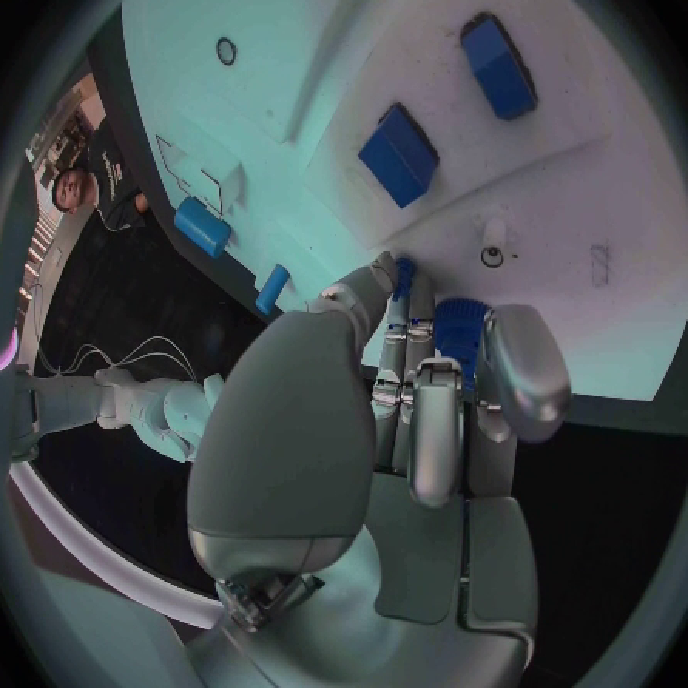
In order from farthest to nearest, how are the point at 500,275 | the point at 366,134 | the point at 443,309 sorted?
1. the point at 443,309
2. the point at 500,275
3. the point at 366,134

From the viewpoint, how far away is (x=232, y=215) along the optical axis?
0.184 meters

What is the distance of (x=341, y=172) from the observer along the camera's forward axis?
3.44 inches

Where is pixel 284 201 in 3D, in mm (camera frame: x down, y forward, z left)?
(-82, 136, 43)

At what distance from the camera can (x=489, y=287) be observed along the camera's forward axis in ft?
0.343

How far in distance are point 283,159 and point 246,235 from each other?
121 mm

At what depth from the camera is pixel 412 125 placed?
0.058 meters

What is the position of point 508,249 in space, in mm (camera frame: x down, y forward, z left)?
(-38, 79, -79)

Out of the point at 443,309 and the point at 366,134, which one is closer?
the point at 366,134

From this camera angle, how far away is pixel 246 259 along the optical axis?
0.257m

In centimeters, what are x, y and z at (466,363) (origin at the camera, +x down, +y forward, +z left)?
(1.1, 13.5, -8.7)

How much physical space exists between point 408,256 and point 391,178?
2.60 inches

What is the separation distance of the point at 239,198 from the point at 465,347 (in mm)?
202

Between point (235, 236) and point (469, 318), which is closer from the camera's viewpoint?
point (469, 318)

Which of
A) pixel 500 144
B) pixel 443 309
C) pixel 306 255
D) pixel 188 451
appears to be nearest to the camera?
pixel 500 144

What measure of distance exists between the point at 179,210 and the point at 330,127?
20.4 cm

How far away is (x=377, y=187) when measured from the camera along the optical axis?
8.6cm

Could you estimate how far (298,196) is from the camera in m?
0.127

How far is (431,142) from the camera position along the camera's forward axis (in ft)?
0.195

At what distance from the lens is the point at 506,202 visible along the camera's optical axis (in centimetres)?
6.4

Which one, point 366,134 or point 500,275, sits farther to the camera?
point 500,275

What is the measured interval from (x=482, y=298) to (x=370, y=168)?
0.097 meters

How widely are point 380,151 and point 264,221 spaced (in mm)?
143
